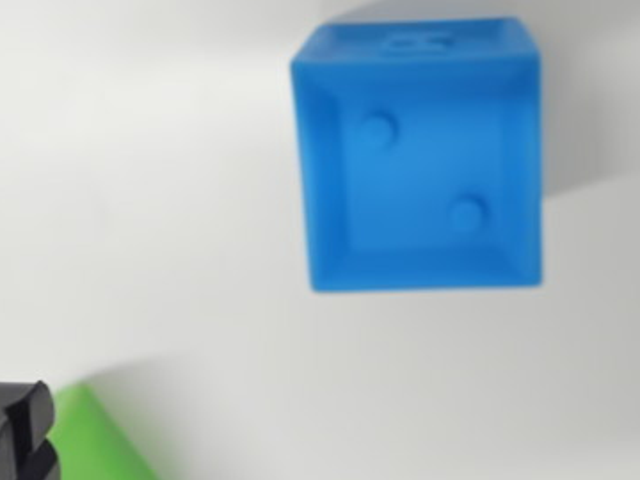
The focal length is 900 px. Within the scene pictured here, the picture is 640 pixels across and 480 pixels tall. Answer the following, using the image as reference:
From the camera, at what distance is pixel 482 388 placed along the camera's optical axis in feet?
0.883

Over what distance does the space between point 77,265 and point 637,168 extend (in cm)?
16.1

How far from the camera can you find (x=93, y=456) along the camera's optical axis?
0.892 ft

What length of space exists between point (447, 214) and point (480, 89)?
0.097 ft

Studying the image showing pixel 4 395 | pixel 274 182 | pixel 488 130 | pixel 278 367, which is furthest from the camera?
pixel 278 367

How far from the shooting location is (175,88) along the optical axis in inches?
9.76

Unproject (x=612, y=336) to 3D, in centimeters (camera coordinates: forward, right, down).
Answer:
(25.8, 8.5, 2.9)

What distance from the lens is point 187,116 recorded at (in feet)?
0.821

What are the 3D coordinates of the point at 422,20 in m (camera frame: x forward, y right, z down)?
(0.233, 0.027, -0.058)

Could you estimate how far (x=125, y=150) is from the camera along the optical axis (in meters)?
0.256

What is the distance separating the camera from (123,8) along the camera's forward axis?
0.242 meters

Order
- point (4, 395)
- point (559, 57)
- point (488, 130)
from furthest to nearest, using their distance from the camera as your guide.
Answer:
point (559, 57) > point (488, 130) > point (4, 395)

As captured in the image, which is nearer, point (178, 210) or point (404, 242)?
point (404, 242)

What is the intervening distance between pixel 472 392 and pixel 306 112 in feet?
0.381

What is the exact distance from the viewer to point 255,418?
0.281 metres

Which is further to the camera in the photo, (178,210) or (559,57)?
(178,210)

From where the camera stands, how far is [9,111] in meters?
0.256

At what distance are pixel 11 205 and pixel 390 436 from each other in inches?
5.05

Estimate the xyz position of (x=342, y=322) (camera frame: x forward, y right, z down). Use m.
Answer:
(0.267, 0.007, 0.024)

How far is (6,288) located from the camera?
0.905 feet

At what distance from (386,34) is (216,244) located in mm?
80

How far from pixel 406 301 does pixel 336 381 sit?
0.033m

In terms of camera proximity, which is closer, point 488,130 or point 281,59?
point 488,130
